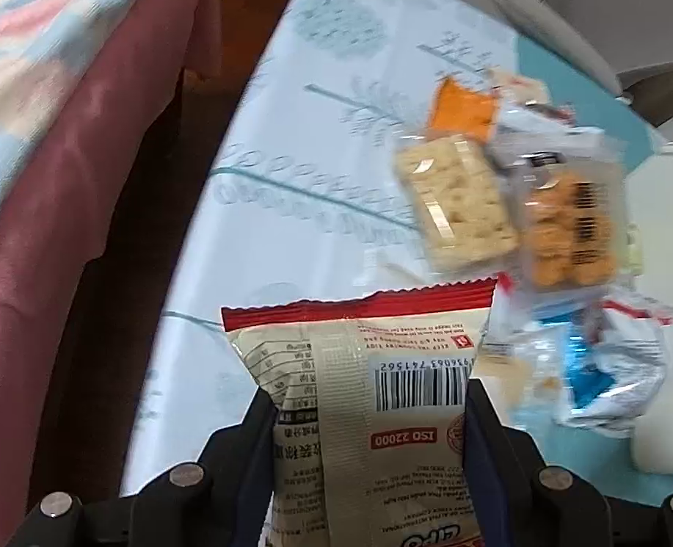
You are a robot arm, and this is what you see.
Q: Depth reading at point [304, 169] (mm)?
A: 275
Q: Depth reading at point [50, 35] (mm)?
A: 335
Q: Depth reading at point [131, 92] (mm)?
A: 470
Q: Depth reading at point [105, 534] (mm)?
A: 64
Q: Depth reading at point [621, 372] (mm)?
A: 263
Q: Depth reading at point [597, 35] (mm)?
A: 616
